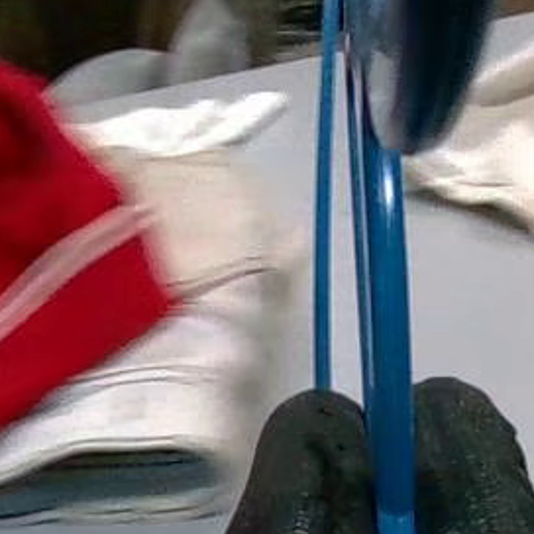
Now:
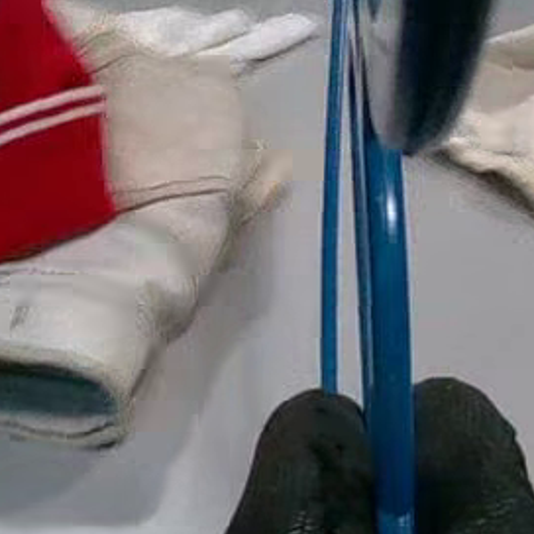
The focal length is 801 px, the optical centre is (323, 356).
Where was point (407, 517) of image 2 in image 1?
on the gripper
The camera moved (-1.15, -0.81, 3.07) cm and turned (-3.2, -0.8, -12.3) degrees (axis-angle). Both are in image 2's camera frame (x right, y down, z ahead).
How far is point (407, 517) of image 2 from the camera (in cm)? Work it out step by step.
Match in image 1: it moves with the camera, so can't triangulate
Depth by eye ≈ 7.3 cm
